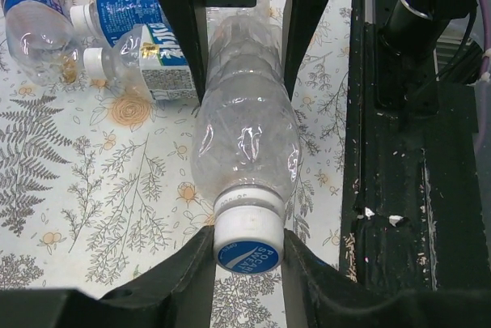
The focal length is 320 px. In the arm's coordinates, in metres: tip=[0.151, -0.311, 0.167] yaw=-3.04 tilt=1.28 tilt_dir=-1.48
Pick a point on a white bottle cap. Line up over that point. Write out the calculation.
White bottle cap: at (92, 57)
Where the gripper would land: (249, 235)
Gap right in the picture ≈ -0.154 m
Gap up in the picture ≈ 0.205 m
Picture right, in the arm's axes = (cos(yaw), sin(yaw)) = (cos(-3.04), sin(-3.04)) = (-0.995, -0.101)
Picture up, in the arm's axes = (-sin(yaw), cos(yaw)) = (0.101, -0.995)
Move = gap right × picture right + gap up × picture up = -0.154 × (-0.995, -0.101) + 0.205 × (0.101, -0.995) = (0.174, -0.188) m
New position = tip + move = (0.151, -0.311) + (0.174, -0.188) = (0.325, -0.499) m
Length of the move = √(0.174² + (-0.188)²) = 0.256 m
Lined up before the move (within 0.02 m)? 0.256 ≥ 0.02, so no
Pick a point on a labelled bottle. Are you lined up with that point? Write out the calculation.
Labelled bottle: at (146, 61)
Where the gripper would land: (249, 235)
Gap right in the picture ≈ -0.094 m
Gap up in the picture ≈ 0.188 m
Picture right, in the arm's axes = (cos(yaw), sin(yaw)) = (cos(-3.04), sin(-3.04)) = (-0.995, -0.101)
Picture up, in the arm's axes = (-sin(yaw), cos(yaw)) = (0.101, -0.995)
Move = gap right × picture right + gap up × picture up = -0.094 × (-0.995, -0.101) + 0.188 × (0.101, -0.995) = (0.113, -0.178) m
New position = tip + move = (0.151, -0.311) + (0.113, -0.178) = (0.264, -0.489) m
Length of the move = √(0.113² + (-0.178)²) = 0.211 m
Lined up (within 0.02 m)? 0.211 ≥ 0.02, so no
